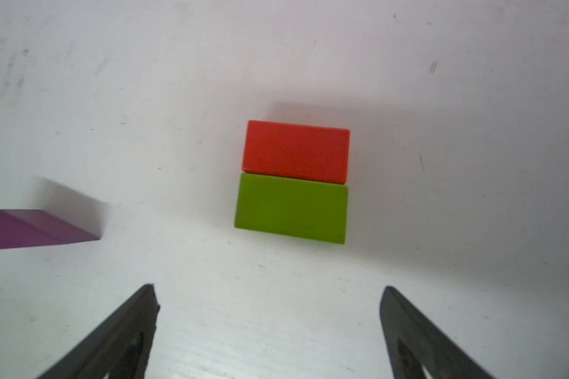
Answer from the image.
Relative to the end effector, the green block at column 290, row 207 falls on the right.
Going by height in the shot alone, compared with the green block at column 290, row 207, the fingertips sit lower.
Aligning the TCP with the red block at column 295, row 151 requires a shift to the right.
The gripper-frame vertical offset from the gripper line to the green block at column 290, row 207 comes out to 4 mm up.
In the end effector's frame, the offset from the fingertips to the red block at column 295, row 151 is 18 mm right, 27 mm up and 67 mm forward.
